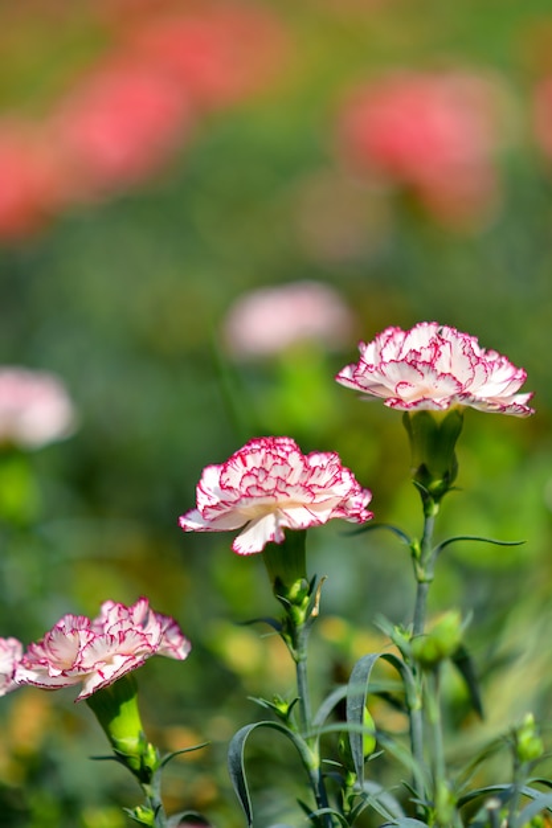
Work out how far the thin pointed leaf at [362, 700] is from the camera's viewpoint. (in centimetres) Around 50.3 cm.
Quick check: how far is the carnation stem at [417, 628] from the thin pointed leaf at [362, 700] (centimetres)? Around 2.9 cm, point to point.
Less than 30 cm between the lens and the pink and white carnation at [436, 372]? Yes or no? no
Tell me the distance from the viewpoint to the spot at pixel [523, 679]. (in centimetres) 69.8 cm.
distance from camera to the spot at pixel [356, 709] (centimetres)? Looks like 50.5 cm.
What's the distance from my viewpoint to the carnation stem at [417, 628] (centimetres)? It's 51.7 cm away.
